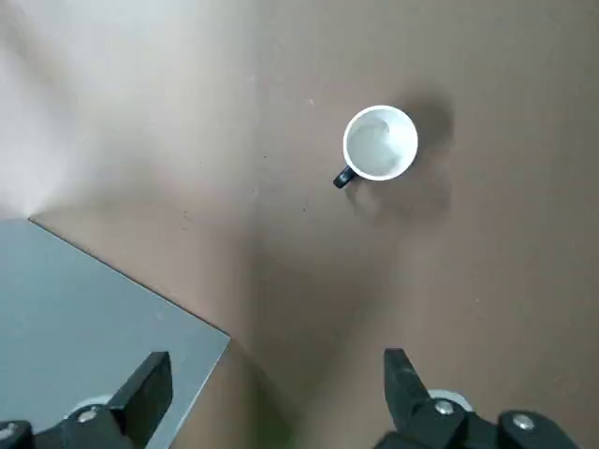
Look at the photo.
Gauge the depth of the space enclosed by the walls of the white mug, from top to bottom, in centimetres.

8.3

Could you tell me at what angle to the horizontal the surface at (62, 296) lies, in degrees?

90

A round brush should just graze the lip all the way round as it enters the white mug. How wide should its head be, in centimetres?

8.8

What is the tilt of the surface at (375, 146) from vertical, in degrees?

88

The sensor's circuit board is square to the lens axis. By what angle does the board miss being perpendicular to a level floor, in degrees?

82

